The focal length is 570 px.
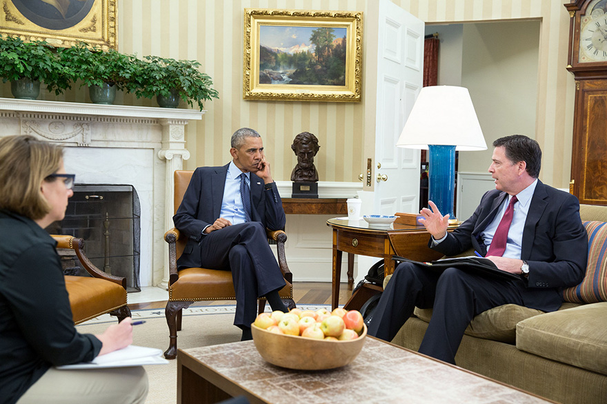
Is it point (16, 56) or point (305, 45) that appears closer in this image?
point (16, 56)

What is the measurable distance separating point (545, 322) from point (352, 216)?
4.85 feet

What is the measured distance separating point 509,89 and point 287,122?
3.16 metres

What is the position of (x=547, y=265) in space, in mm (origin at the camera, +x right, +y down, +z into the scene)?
(1033, 270, 2420)

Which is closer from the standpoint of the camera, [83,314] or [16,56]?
[83,314]

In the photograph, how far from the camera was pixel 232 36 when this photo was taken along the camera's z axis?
5000mm

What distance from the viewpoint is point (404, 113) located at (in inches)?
187

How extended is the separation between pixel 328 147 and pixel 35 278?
4.04 meters

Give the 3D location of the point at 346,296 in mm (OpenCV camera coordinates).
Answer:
(344, 752, 4562)

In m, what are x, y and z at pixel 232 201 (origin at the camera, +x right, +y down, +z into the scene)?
(-0.44, 0.00, 3.51)

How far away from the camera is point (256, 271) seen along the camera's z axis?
2.96 metres

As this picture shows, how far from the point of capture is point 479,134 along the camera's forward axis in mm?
3334

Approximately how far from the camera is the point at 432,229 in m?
2.86

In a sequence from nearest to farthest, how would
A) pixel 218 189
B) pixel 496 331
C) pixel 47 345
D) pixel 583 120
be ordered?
1. pixel 47 345
2. pixel 496 331
3. pixel 218 189
4. pixel 583 120

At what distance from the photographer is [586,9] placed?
448cm

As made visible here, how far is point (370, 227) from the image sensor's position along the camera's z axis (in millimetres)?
3152

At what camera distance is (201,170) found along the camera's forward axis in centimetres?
350

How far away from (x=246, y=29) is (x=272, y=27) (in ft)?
0.77

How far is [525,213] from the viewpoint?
8.73 ft

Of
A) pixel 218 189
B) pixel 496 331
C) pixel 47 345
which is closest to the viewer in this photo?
pixel 47 345

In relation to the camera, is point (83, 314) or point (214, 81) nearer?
point (83, 314)

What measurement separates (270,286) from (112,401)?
1.55 meters

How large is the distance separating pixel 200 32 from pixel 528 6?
9.25 feet
